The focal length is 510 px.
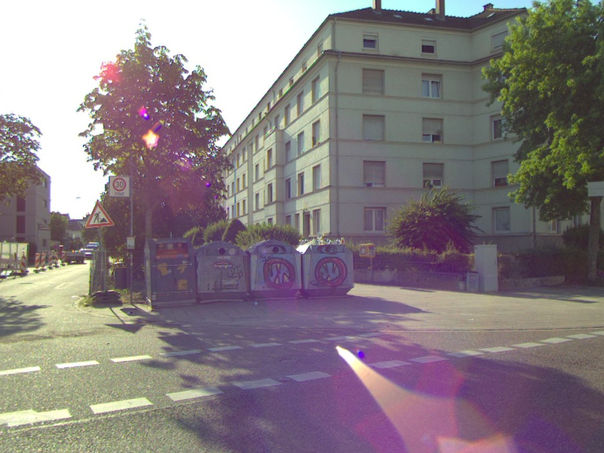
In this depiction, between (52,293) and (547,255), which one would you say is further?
(547,255)

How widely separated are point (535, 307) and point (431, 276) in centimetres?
546

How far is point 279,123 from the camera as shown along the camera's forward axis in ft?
147

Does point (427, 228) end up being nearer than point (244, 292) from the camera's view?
No

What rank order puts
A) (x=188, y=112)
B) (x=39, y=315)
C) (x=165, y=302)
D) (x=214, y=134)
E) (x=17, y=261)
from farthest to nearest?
(x=17, y=261) > (x=214, y=134) > (x=188, y=112) > (x=165, y=302) > (x=39, y=315)

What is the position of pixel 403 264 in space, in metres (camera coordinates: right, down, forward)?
(3.56, 1.31, 18.61)

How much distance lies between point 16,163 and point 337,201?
19455 mm

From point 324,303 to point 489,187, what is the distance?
26467mm

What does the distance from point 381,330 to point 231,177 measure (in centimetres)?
5864

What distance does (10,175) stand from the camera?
24.4 metres

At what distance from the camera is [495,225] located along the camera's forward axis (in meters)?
36.0

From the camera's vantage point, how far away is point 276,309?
1168 cm

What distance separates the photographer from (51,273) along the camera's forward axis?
2724 centimetres

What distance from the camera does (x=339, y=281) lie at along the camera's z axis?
48.6 feet

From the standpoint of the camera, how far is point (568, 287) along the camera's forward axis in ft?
60.9

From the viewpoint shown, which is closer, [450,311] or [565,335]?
[565,335]

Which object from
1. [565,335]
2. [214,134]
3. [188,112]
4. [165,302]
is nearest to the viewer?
[565,335]

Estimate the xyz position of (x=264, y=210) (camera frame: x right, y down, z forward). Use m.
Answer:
(-3.53, -1.39, 46.82)

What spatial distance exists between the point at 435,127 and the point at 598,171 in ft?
63.0

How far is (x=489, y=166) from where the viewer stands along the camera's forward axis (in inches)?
1427

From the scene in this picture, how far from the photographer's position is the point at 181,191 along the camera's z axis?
642 inches

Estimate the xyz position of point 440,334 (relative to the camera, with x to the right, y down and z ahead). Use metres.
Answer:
(2.22, 1.68, 8.54)

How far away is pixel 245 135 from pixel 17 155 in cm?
3563
